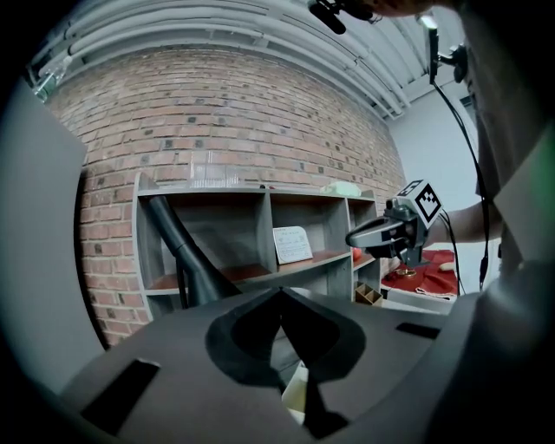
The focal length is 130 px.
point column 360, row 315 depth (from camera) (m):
0.048
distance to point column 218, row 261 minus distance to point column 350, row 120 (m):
-0.445
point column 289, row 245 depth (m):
0.412
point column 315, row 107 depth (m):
0.661
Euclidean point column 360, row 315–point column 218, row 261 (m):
0.409
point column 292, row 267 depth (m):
0.351
